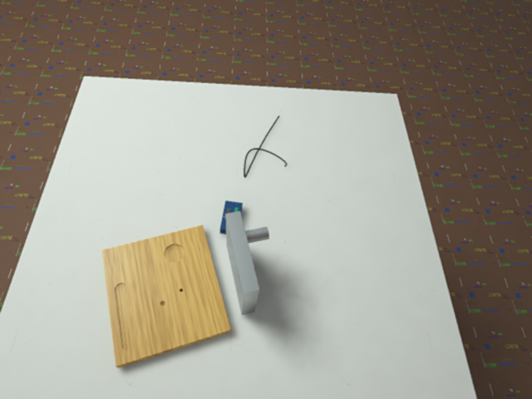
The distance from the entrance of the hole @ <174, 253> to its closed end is 4 mm.
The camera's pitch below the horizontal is 59 deg.
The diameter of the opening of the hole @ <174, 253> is 32 mm.
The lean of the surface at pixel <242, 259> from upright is 90 deg.
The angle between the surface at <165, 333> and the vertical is 90 deg.
